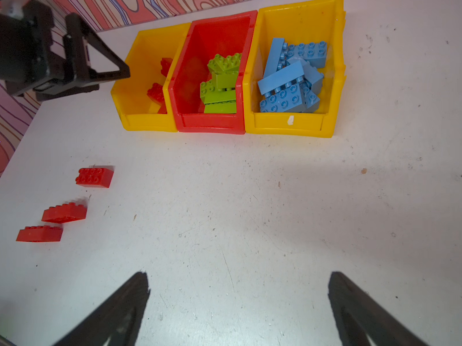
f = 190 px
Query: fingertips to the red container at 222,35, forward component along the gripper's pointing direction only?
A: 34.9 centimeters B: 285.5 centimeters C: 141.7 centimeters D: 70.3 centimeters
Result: A
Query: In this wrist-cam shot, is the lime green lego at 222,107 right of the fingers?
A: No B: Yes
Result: A
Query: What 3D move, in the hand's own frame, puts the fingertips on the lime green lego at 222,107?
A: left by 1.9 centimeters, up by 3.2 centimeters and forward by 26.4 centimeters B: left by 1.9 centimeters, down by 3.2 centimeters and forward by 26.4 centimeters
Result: A
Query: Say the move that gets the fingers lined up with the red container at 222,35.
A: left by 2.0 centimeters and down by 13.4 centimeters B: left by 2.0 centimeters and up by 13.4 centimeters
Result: B
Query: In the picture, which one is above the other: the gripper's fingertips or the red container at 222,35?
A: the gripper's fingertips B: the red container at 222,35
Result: B
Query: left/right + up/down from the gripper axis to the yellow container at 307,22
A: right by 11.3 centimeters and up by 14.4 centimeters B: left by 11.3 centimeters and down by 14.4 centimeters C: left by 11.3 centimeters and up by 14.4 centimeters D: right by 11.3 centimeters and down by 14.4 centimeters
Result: A
